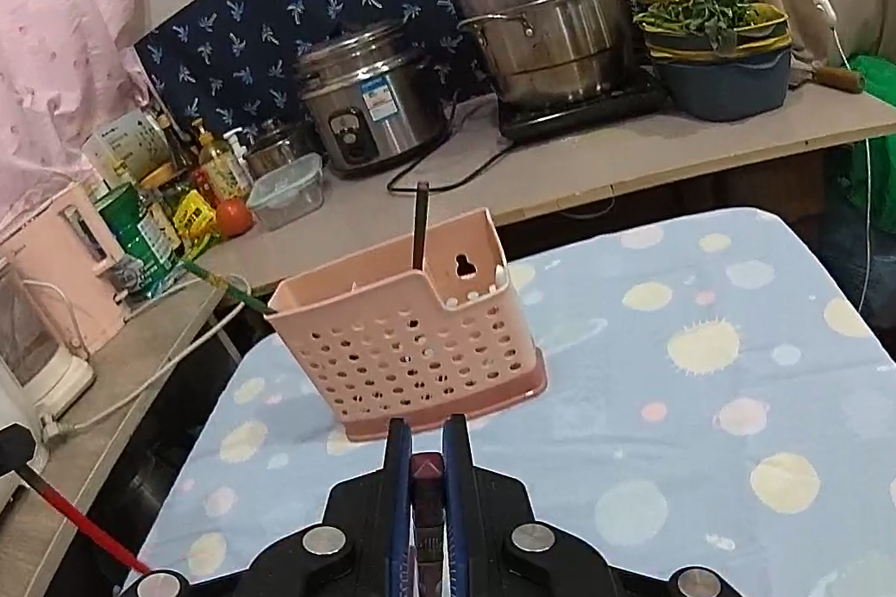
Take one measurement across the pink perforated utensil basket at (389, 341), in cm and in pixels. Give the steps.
Actual size ≈ 15.7 cm
Opposite edges: (372, 247), (437, 426)
Apparent size = √((437 - 372)² + (426 - 247)²) = 190 px
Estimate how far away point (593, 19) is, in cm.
69.9
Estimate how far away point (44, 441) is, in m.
0.517
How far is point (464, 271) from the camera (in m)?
0.438
